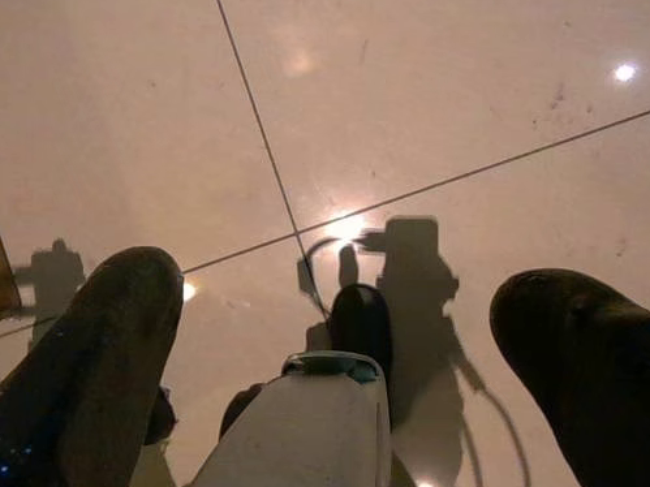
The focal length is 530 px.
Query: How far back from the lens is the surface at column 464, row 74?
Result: 59.0 cm
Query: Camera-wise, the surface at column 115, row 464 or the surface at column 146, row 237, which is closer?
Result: The surface at column 115, row 464
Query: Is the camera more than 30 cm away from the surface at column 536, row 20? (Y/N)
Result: Y
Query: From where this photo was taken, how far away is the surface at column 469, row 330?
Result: 60.2 cm
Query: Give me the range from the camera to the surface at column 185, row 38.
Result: 62.1 cm
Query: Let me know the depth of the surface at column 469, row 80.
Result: 59.0 cm
